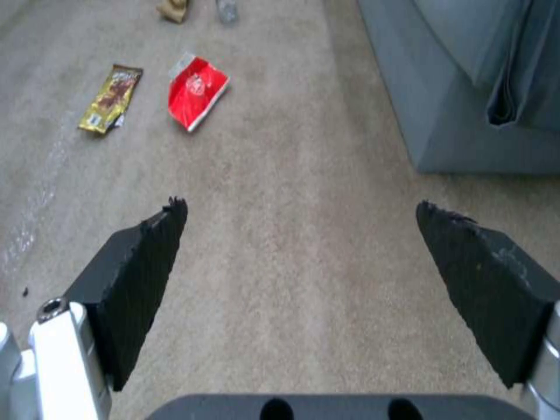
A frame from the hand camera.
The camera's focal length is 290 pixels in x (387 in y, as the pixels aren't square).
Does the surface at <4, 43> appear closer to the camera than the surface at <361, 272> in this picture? No.
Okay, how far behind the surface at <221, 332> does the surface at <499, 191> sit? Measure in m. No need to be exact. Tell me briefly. Around 0.12 m deeper.
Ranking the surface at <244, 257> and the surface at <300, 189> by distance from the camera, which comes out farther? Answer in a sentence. The more distant is the surface at <300, 189>.
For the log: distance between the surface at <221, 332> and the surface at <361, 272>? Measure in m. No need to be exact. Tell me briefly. Roughly 0.22 m.
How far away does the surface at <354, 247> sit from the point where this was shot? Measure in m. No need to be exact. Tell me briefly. About 0.46 m.
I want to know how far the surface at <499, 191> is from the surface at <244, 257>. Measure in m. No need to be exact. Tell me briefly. approx 0.47 m
